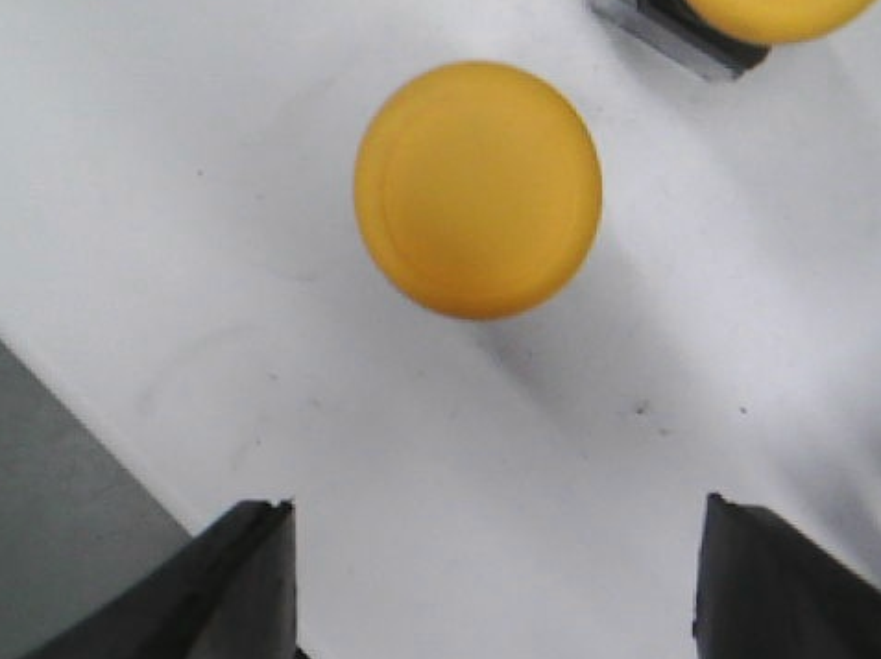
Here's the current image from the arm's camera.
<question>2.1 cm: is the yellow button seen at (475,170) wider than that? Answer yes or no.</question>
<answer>yes</answer>
